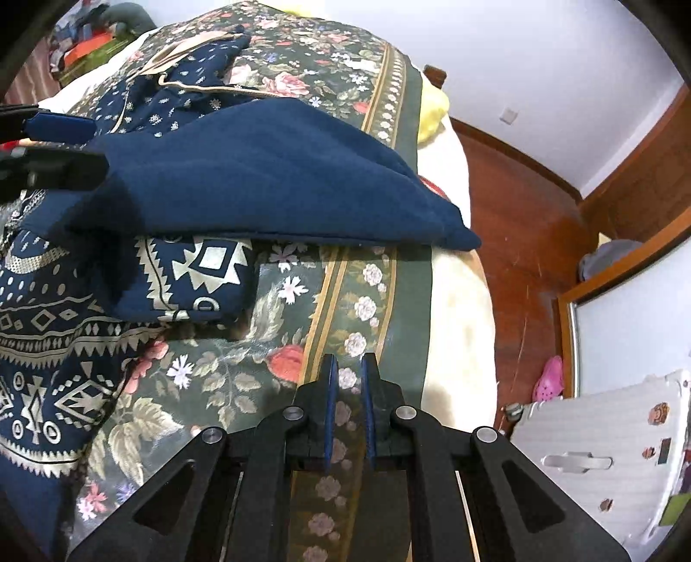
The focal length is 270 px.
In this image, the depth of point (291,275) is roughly 12.8 centimeters.
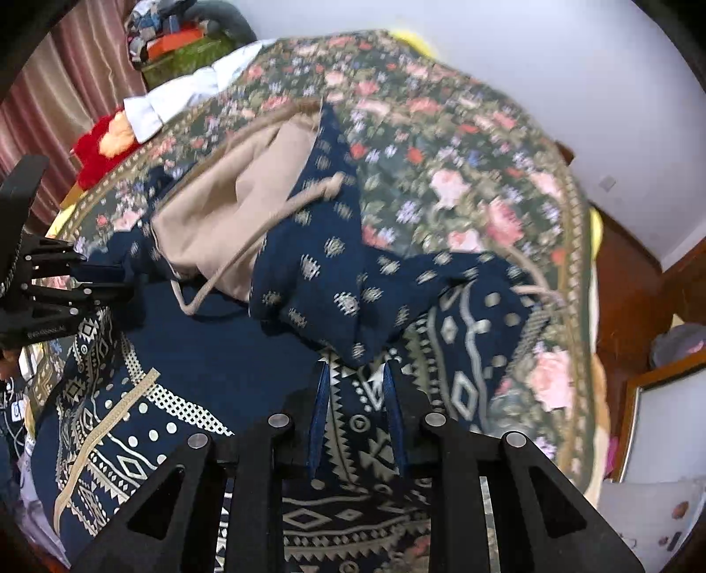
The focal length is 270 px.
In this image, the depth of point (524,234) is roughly 25.0 centimeters.
